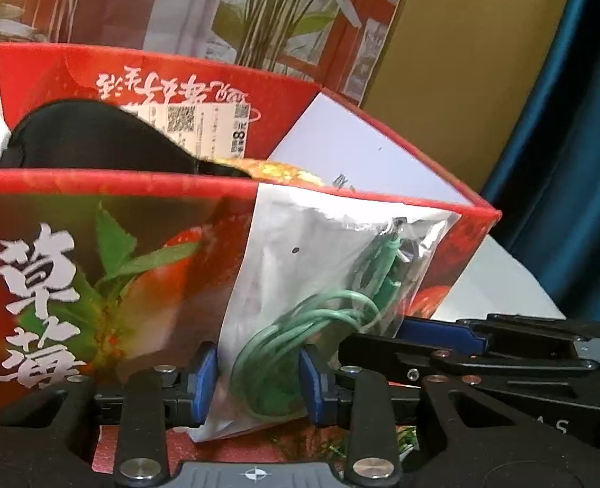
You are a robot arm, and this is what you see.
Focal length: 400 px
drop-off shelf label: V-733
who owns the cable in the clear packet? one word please unknown
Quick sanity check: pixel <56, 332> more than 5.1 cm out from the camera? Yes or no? Yes.
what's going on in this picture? a black gripper with blue pads is positioned around a clear and white packet holding a coiled green cable, in front of a red box with fruit pictures on it.
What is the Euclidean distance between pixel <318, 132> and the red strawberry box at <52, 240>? About 28.1 cm, straight-line.
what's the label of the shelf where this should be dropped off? it should go to the shelf labelled V-733.
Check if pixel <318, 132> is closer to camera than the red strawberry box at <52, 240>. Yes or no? No.
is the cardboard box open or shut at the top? the box is open at the top.
